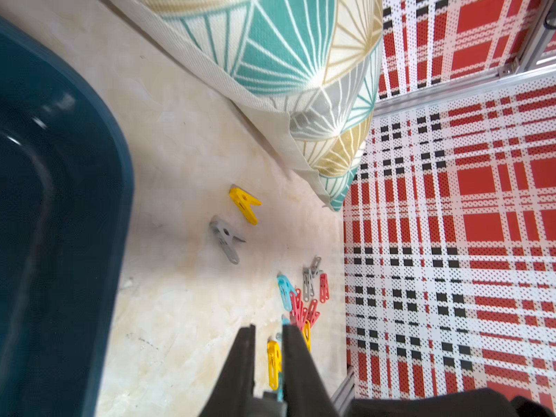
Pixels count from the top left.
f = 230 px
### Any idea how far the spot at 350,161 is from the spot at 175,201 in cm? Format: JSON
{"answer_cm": 21.7}

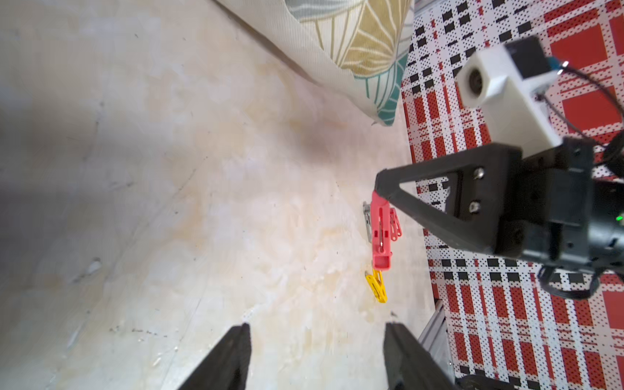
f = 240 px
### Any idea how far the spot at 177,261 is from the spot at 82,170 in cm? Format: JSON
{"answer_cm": 7.2}

